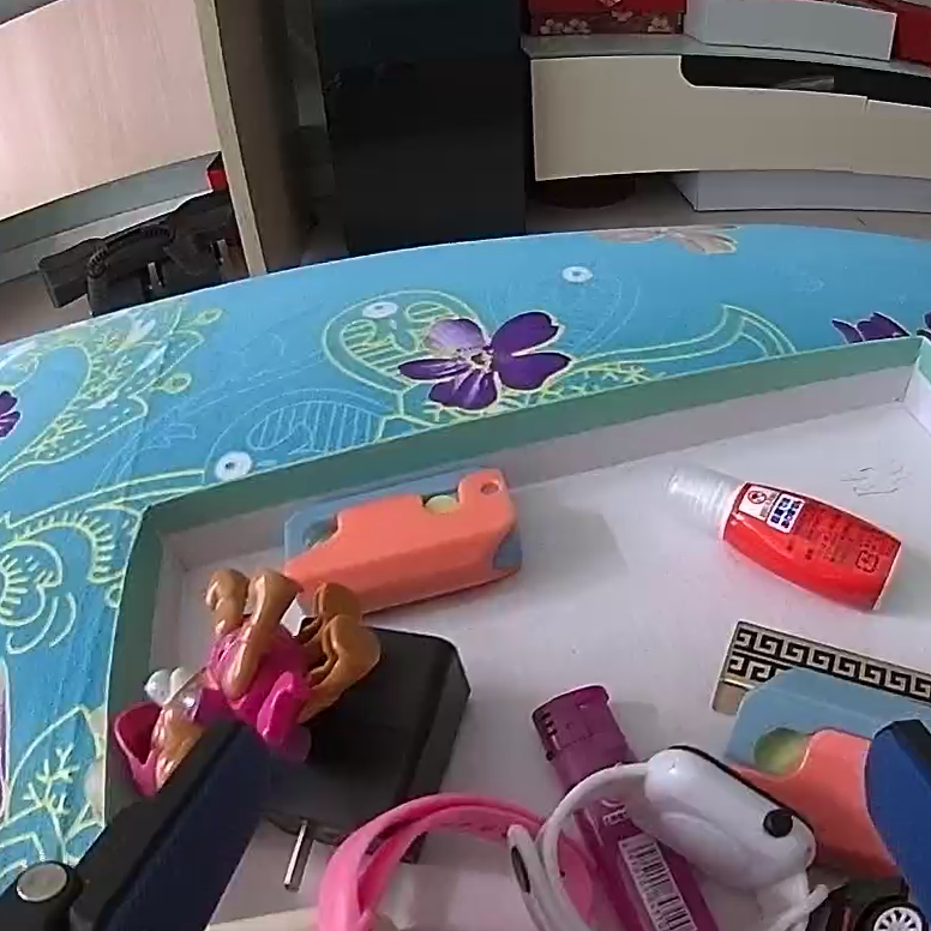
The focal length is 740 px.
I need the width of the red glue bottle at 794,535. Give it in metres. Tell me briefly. About 0.024 metres.
